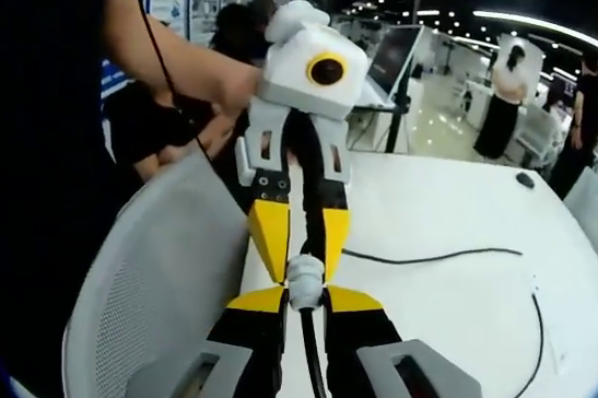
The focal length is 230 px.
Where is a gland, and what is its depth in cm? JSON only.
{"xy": [306, 277], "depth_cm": 11.5}
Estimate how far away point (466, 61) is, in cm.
383.9
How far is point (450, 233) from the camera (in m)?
0.397
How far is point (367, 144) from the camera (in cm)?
219.3
